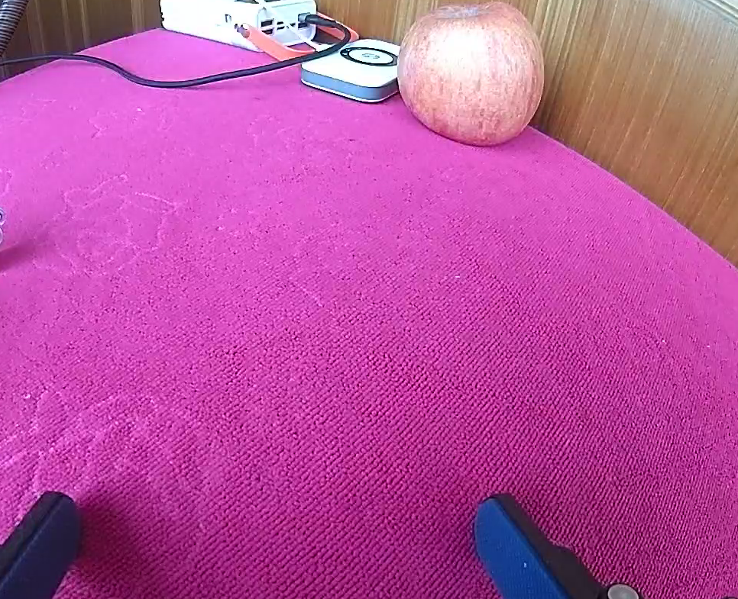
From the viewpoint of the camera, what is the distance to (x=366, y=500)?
0.369 feet

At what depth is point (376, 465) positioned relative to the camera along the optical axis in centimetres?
12.0

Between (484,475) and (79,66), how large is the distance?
400 millimetres

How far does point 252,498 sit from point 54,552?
0.05 metres

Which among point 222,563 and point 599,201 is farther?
point 599,201

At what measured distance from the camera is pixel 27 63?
311 mm

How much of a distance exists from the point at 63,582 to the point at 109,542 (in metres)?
0.02

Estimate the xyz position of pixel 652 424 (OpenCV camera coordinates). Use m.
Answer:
(0.105, 0.040, 0.144)

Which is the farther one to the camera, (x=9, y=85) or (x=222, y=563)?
(x=9, y=85)

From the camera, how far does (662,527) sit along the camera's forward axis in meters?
0.12

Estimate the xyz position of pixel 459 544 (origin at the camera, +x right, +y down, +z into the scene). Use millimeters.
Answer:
(26, 61, 108)

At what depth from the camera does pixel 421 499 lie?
0.377 ft

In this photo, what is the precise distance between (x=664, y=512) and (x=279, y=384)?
0.13m

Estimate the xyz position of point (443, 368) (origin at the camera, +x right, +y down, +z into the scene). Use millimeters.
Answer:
(24, 21, 145)

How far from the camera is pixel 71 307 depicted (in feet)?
0.45

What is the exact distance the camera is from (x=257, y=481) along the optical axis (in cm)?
11.1

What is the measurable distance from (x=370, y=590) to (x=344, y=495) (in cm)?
2.6

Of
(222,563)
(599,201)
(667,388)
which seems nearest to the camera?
(222,563)

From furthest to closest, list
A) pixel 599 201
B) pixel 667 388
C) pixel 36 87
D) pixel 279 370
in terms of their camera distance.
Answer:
pixel 36 87 → pixel 599 201 → pixel 667 388 → pixel 279 370

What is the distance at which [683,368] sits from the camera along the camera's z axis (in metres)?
0.17

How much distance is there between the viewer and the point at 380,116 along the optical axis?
26.2cm

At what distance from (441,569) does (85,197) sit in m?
0.20

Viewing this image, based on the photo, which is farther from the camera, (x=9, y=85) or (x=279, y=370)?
(x=9, y=85)
